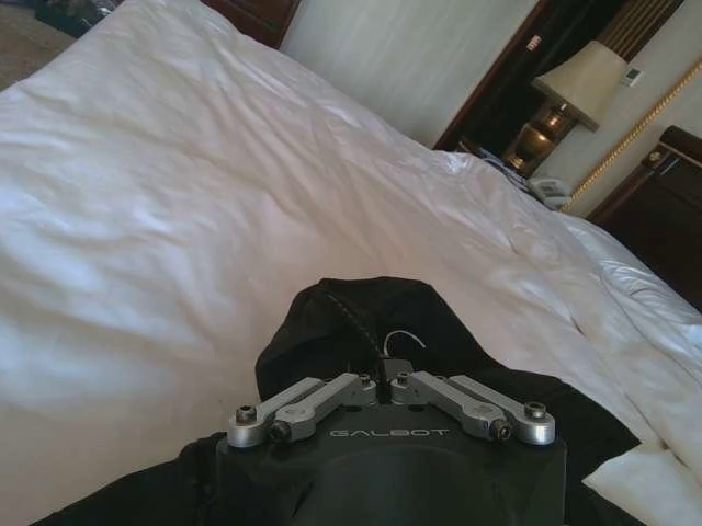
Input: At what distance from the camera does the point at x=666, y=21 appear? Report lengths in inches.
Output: Close to 88 inches.
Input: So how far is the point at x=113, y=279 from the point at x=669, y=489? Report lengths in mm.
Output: Around 755 millimetres.
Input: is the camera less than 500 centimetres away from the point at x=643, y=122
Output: Yes.
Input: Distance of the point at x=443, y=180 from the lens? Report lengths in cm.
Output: It's 137 centimetres away.
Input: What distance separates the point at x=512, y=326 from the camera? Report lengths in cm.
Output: 73 centimetres from the camera.
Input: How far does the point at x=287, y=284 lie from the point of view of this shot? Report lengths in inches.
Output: Around 19 inches.
